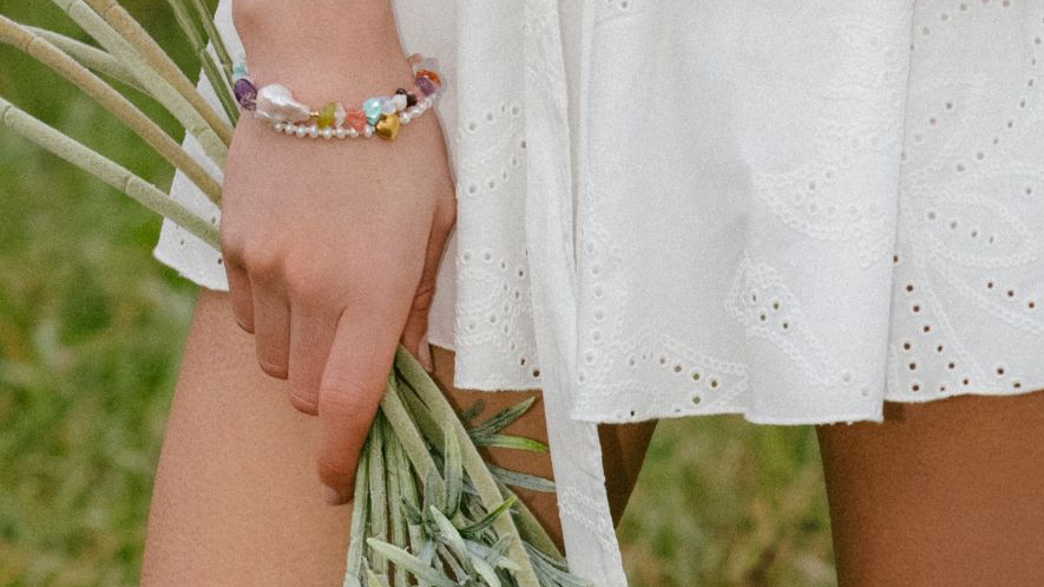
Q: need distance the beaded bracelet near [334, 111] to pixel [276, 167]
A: roughly 2.8 cm
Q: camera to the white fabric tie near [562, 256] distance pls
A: roughly 103.5 cm
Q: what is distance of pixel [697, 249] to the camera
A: roughly 104.5 cm
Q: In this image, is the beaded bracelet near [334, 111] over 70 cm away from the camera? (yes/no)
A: yes
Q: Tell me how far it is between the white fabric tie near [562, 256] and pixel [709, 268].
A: roughly 5.3 cm
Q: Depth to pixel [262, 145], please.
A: roughly 102.0 cm
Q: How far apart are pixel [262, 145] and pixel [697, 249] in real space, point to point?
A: roughly 15.4 cm
